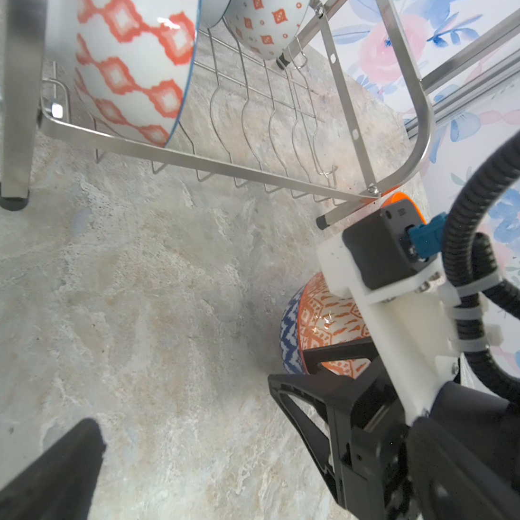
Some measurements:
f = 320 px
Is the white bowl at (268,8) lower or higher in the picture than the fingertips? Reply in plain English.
The white bowl at (268,8) is higher in the picture.

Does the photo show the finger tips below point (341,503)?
No.

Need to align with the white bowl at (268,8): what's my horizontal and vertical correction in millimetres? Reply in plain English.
Roughly 10 mm right and 135 mm up.

